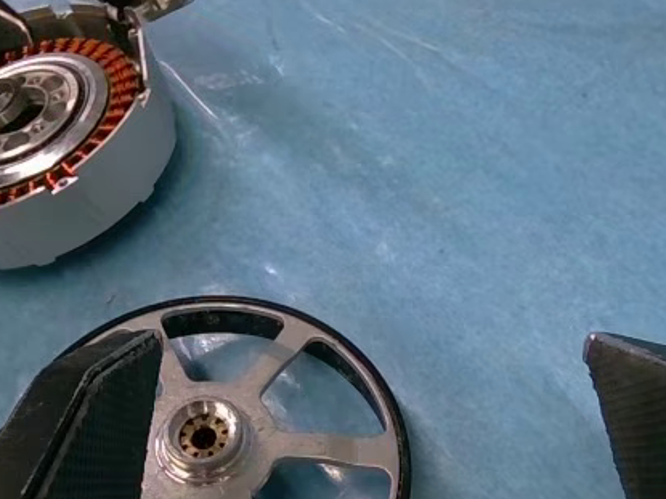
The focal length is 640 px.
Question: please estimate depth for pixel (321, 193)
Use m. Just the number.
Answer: 0.190

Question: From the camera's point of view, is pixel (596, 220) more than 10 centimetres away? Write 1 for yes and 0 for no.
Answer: 1

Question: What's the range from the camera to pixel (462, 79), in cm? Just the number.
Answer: 21.1

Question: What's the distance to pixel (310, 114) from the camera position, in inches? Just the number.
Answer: 8.3

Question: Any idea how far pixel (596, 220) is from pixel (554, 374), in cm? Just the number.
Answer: 4.8

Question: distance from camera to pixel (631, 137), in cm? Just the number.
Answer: 18.7

